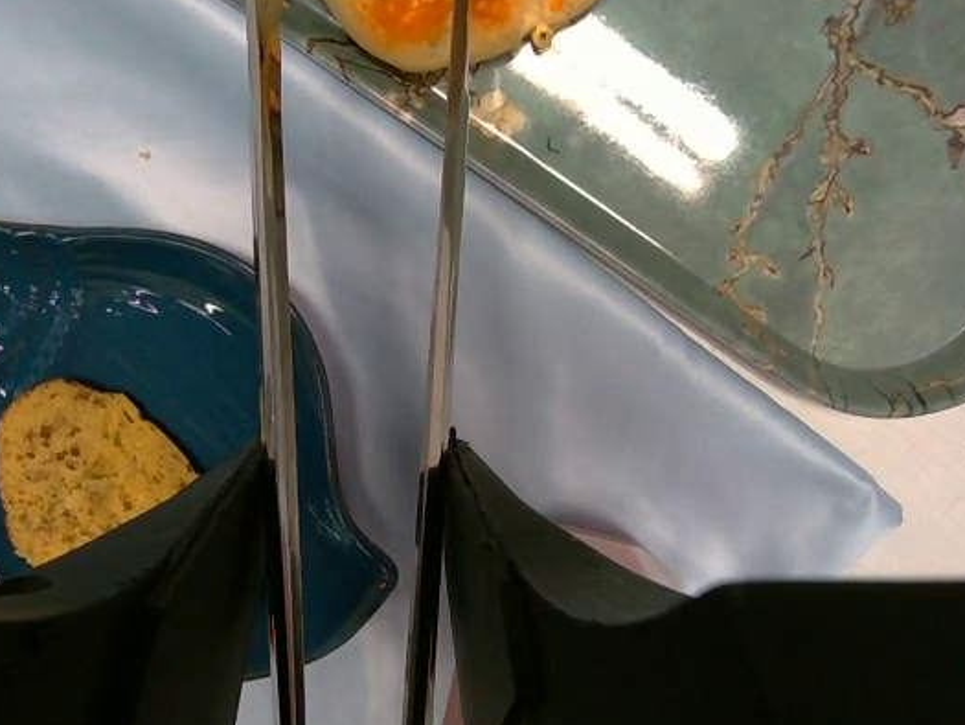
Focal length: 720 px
Which way, up or down in the image, would the pale blue cloth at (68, 56) have to slide to end up at the toasted slice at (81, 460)?
Answer:
down
gripper too close to the pale blue cloth at (68, 56). which way should it move sideways, left or right?
Answer:
right
right or left: the toasted slice position relative to gripper in the photo?
Answer:
left
